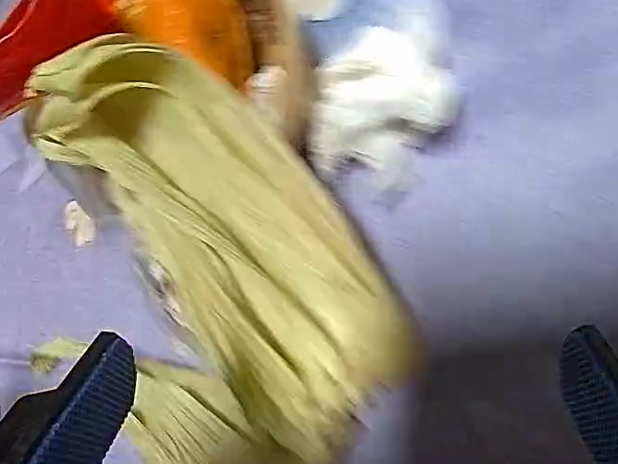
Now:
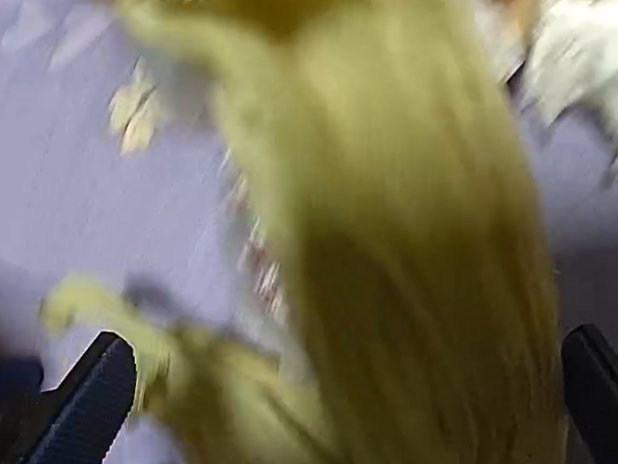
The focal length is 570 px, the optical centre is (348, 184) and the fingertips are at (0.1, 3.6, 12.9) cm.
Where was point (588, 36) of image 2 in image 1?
[342, 107]
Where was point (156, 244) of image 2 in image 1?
[109, 308]
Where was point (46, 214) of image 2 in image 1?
[29, 302]
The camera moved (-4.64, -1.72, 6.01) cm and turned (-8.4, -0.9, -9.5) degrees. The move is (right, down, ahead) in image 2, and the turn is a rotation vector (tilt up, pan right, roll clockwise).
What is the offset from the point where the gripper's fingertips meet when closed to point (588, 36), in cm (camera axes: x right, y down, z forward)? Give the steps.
In image 1: (342, 107)
Lens distortion: too large to triangulate
Depth by eye ~ 11.6 cm
Right of the camera ~ 5.4 cm
Down from the camera ~ -3.3 cm
Offset = (right, down, depth) - fingertips = (5.4, -3.3, 11.6) - (0.1, 3.6, 12.9) = (5.3, -6.9, -1.3) cm
Between the fingers? no
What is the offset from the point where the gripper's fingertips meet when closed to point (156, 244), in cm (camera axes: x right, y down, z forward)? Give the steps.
In image 1: (109, 308)
Lens distortion: too large to triangulate
Depth by eye ~ 18.8 cm
Right of the camera ~ -6.6 cm
Down from the camera ~ 2.1 cm
Offset = (right, down, depth) - fingertips = (-6.6, 2.1, 18.8) - (0.1, 3.6, 12.9) = (-6.7, -1.5, 5.9) cm
Between the fingers? no
